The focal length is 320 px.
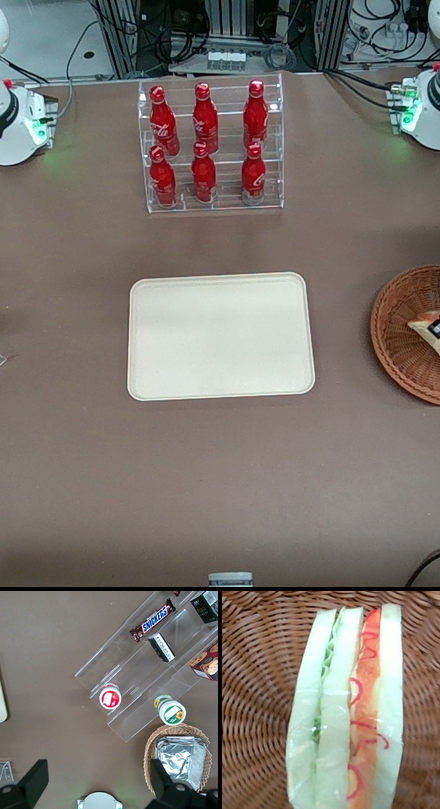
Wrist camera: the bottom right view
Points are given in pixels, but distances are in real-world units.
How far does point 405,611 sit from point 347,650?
0.108 meters

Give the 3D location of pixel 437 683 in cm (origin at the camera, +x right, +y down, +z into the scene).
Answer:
(8.6, -1.4, 24.9)

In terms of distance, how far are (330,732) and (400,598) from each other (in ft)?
0.450

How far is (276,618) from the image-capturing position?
258mm

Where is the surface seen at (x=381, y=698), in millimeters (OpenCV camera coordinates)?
(21, -1, 129)

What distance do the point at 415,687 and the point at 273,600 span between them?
0.133 metres

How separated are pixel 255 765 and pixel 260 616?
124 mm

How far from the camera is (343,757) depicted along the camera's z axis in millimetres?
120

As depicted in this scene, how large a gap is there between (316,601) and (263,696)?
0.290 ft

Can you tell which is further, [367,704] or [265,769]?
[265,769]

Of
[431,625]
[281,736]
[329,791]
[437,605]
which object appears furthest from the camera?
[281,736]

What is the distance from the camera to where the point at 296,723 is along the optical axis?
0.426 feet

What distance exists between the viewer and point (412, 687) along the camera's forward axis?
0.250 metres

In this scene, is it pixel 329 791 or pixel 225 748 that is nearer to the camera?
pixel 329 791

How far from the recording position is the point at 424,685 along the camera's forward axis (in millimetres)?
250

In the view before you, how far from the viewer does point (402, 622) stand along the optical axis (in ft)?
0.788

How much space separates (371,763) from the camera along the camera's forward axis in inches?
4.71

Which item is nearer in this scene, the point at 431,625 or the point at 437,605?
the point at 437,605

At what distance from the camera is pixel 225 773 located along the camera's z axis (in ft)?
0.923

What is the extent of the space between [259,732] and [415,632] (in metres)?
0.152

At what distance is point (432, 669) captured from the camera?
24.9 cm

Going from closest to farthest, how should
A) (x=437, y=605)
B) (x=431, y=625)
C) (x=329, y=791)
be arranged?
(x=329, y=791)
(x=437, y=605)
(x=431, y=625)

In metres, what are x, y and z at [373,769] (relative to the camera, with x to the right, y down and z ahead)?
(0.016, 0.026, 0.119)
